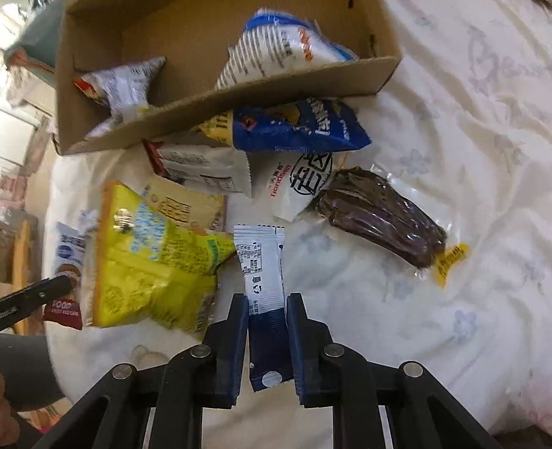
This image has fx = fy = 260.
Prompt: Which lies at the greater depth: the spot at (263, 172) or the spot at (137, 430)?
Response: The spot at (263, 172).

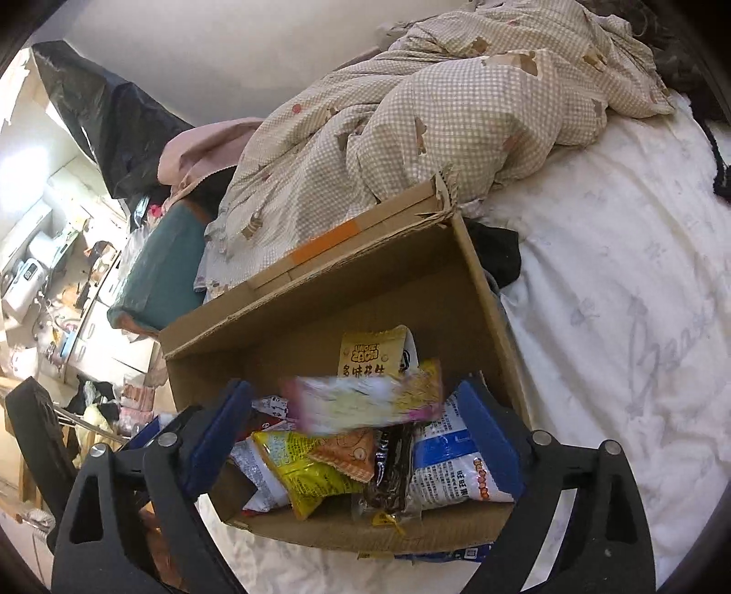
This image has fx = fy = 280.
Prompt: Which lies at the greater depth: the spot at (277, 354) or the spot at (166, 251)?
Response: The spot at (166, 251).

